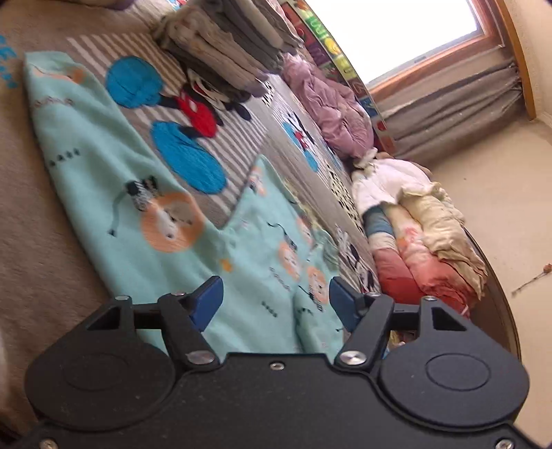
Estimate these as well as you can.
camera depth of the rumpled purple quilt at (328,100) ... 140.5 cm
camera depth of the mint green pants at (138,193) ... 17.6 cm
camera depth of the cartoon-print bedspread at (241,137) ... 41.0 cm
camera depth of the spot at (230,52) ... 37.4 cm
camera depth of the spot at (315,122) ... 135.9 cm
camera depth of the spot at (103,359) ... 5.1 cm
